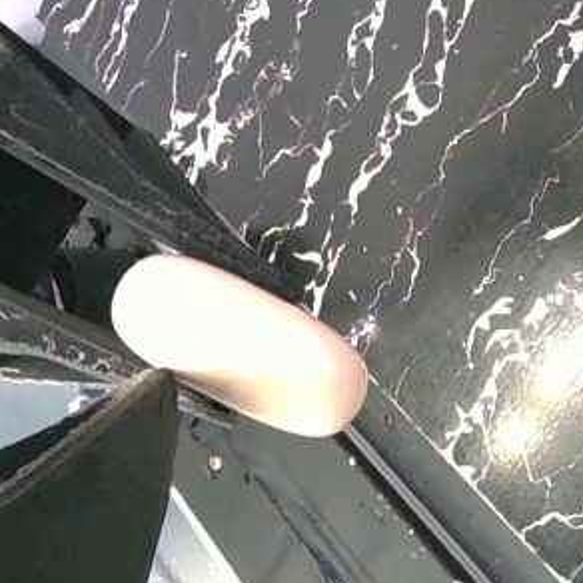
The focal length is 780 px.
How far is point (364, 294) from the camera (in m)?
0.418
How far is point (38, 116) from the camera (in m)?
0.154
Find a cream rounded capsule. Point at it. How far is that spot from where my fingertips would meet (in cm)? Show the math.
Where the fingertips would meet: at (381, 384), depth ≈ 14.9 cm
Cream rounded capsule: at (234, 342), depth ≈ 14.6 cm
Forward = object depth - fingertip depth = 14.6 - 14.9 = -0.3 cm
Right of the fingertips ≈ -2.8 cm
Down from the fingertips ≈ -0.8 cm
Straight-line distance = √(forward² + right² + down²) = √((-0.3)² + (-2.8)² + (-0.8)²) = 2.9 cm
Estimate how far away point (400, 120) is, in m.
0.405
